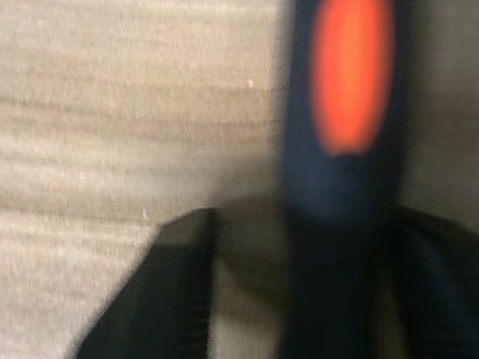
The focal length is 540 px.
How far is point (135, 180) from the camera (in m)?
0.11
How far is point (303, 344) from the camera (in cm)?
8.8
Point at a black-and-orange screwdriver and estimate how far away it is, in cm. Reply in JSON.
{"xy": [350, 18], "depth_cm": 8.5}
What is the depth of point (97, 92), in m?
0.11
